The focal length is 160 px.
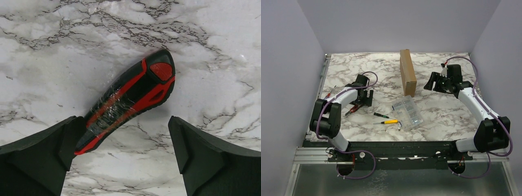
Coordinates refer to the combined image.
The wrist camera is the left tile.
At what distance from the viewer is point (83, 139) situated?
0.160 m

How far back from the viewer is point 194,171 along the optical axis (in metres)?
0.095

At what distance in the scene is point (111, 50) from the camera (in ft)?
0.438

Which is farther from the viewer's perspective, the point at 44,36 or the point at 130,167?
the point at 130,167

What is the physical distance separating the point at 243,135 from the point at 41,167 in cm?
18.4

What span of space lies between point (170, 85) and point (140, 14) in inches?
2.35

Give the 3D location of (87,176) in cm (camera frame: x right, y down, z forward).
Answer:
(-6.2, 10.6, 22.2)

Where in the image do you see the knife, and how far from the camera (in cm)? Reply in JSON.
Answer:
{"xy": [134, 96], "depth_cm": 13.4}

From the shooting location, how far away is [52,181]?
9.7 centimetres

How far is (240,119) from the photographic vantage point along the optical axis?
15.5cm

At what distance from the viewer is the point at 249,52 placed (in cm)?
12.5

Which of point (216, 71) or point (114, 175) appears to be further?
point (114, 175)

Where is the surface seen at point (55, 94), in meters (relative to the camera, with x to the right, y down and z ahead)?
(-0.077, -0.005, 0.160)

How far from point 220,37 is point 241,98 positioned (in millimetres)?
61

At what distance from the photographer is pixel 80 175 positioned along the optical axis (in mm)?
222

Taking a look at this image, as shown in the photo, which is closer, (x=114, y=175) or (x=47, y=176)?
(x=47, y=176)

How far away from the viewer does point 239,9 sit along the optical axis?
112mm

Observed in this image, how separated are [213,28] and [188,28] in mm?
18
